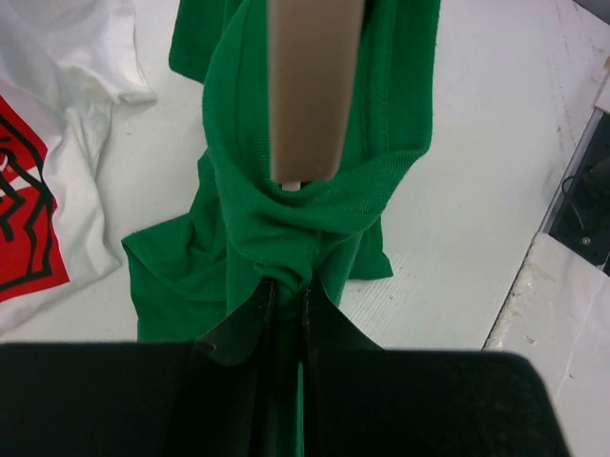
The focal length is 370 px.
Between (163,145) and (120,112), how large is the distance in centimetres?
5.8

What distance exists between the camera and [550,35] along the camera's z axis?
0.51 metres

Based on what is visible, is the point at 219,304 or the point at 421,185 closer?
the point at 219,304

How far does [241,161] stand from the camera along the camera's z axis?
12.6cm

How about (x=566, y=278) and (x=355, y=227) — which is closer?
(x=355, y=227)

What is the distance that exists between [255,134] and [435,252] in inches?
13.25

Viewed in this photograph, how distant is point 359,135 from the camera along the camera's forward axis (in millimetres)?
121

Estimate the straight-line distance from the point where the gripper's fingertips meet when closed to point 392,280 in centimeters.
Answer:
27.3

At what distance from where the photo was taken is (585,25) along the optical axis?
0.53 meters

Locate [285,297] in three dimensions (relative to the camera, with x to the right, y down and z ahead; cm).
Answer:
(-0.8, 2.2, 12.1)

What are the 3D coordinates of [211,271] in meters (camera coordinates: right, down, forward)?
(-0.096, 0.039, 0.358)

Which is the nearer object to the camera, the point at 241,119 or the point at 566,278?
the point at 241,119

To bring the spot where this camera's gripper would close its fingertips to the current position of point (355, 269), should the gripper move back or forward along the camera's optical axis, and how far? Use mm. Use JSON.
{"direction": "forward", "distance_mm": 240}

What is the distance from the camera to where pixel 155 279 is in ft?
1.17

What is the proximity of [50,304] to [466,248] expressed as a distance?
0.43 metres

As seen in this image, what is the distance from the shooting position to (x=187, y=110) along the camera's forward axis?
409 mm

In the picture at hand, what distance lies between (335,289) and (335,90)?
0.285 ft

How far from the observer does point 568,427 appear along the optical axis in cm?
39.2

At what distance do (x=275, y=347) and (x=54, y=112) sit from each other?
1.085 ft

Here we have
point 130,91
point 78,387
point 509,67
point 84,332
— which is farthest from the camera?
point 509,67

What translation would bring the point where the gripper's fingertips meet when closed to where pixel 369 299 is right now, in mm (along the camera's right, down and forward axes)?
(70, 48, 245)

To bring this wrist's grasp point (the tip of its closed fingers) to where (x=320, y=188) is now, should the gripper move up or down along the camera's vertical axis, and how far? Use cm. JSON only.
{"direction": "up", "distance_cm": 3.8}

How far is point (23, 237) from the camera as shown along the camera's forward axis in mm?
341

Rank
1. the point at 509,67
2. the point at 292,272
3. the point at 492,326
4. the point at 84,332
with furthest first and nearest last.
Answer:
the point at 509,67 → the point at 492,326 → the point at 84,332 → the point at 292,272

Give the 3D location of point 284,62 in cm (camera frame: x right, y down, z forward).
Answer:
(-0.6, -3.9, 8.5)

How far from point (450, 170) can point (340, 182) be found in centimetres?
35.7

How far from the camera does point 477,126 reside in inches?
18.14
